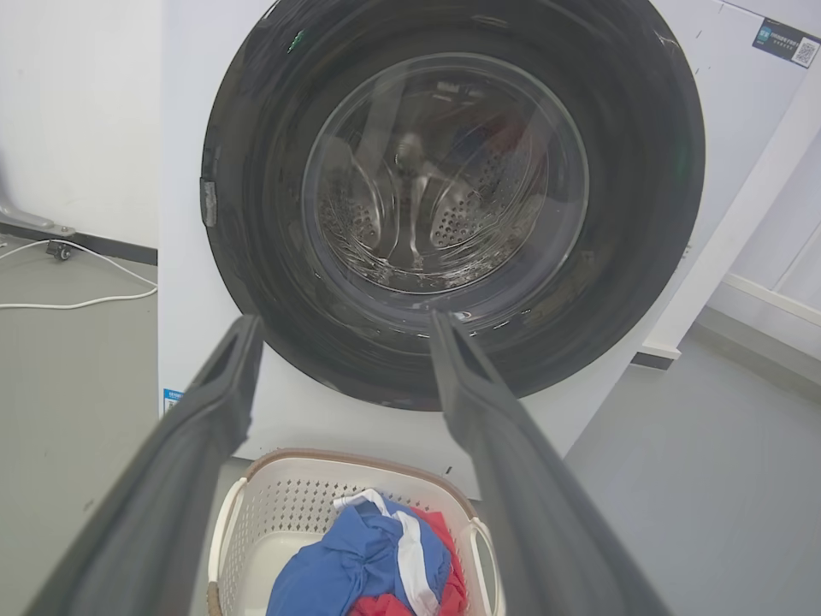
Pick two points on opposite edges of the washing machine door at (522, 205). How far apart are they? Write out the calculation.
Physical size: about 49.1 cm
Edges: (199, 205), (699, 205)
Size in pixels = 699 - 199 = 500 px
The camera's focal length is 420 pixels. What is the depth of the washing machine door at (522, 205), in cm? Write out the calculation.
Depth = focal length * physical size / size in pixels = 420 * 49.1 / 500 = 41.2 cm
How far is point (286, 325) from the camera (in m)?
0.489
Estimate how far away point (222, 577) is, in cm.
41.1
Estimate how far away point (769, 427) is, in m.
1.101
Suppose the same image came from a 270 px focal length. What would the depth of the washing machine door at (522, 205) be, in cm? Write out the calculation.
Depth = focal length * physical size / size in pixels = 270 * 49.1 / 500 = 26.5 cm
